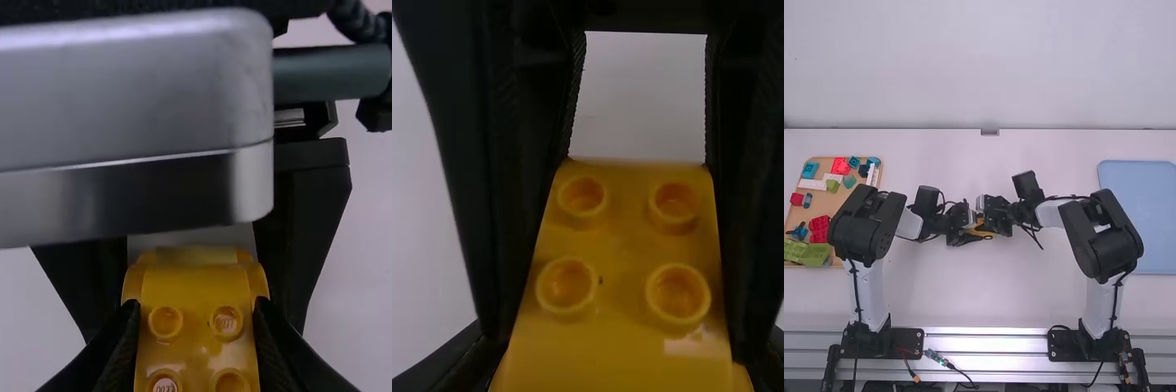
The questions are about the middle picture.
Input: What about the yellow assembly at 626,252, within 3cm of the jaw tips? (Y/N)
Output: N
